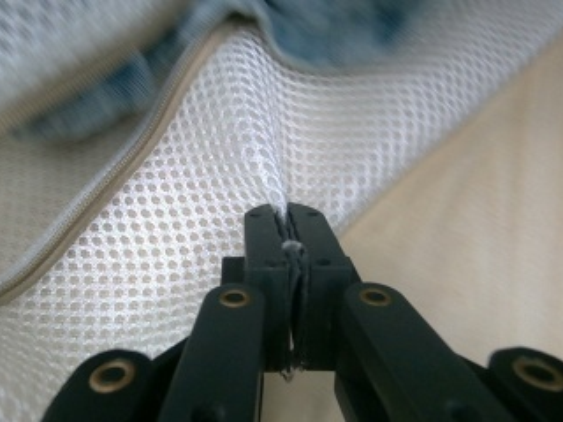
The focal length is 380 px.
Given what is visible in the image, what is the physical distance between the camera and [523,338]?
0.378ft

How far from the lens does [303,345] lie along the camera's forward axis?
8.0 cm

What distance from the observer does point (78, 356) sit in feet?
0.296

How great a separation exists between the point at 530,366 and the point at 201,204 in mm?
77

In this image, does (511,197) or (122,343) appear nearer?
(122,343)

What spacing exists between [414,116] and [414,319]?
0.220ft

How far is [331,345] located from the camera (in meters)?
0.078

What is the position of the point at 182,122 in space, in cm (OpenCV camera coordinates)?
(-3.0, -2.6, 11.1)

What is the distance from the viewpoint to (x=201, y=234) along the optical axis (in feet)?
0.325

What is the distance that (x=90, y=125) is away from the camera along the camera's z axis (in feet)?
0.360

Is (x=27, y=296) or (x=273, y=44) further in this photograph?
(x=273, y=44)

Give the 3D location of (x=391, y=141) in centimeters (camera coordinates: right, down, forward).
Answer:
(3.1, -2.0, 11.1)

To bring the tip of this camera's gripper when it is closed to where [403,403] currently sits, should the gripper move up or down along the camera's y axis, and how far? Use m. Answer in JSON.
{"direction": "down", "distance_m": 0.023}

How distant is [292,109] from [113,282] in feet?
0.235

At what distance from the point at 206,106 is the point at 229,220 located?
1.45 inches

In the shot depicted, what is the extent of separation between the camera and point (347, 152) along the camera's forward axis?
0.111 m

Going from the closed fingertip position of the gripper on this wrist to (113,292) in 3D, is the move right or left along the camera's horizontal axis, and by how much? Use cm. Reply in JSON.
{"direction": "left", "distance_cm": 4.3}

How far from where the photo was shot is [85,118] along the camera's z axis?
10.8 centimetres

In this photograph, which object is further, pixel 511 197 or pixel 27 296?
pixel 511 197

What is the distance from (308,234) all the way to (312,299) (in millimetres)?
15

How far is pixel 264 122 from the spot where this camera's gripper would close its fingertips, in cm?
2.9

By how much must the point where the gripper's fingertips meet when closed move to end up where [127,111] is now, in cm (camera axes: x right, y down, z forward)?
(-4.8, -3.3, 0.2)

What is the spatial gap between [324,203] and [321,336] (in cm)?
3.9

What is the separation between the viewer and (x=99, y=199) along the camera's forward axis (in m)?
0.099

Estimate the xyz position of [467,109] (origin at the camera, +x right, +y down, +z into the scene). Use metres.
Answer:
(0.055, -0.030, 0.118)
